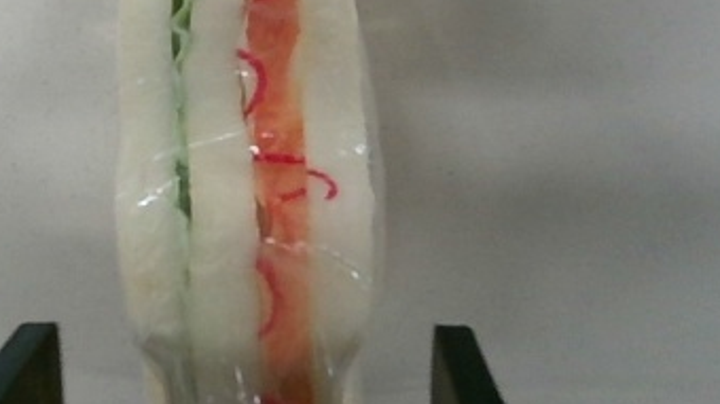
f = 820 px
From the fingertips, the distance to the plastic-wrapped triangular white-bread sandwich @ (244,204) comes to 1.3in.
